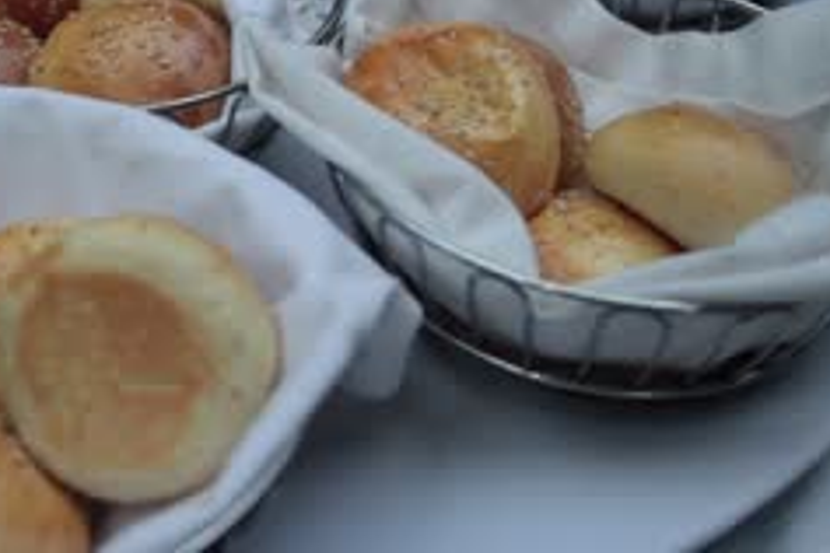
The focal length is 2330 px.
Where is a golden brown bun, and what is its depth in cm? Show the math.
Location: (134, 358)
Edge pixels: (124, 498), (145, 218)
Span in the image = √((145 - 124)² + (498 - 218)²) = 281 px
Physical span ≈ 9.6 cm
Depth = focal length · physical span / span in the image = 2330 · 9.6 / 281 = 79.6 cm
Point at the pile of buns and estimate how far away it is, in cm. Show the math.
Location: (572, 162)
Edge pixels: (355, 61), (751, 222)
Span in the image = √((751 - 355)² + (222 - 61)²) = 427 px
Physical span ≈ 16.6 cm
Depth = focal length · physical span / span in the image = 2330 · 16.6 / 427 = 90.6 cm
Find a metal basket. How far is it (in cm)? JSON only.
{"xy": [618, 323], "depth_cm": 82.9}
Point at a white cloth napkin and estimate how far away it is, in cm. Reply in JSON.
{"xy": [628, 71], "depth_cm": 99.1}
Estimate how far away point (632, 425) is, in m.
0.878
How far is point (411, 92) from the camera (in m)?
0.927
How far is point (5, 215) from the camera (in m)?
0.890
